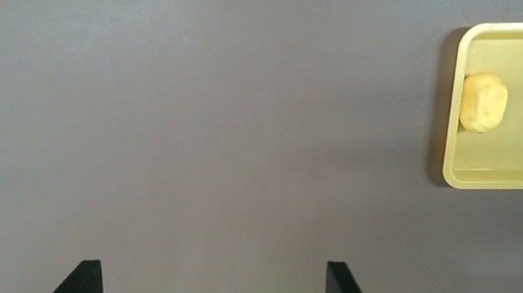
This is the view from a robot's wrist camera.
Which direction must the yellow potato be moved, horizontally, to be centred in the photograph? Answer in JSON.
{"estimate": "left"}

Up or down: where is the tray seen at (506, 156) in the image relative to the yellow potato? Answer in JSON.
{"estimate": "down"}

Holding the camera still, in which sideways direction must the tray seen at (506, 156) be moved to be centred in the image? Answer in JSON.
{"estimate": "left"}

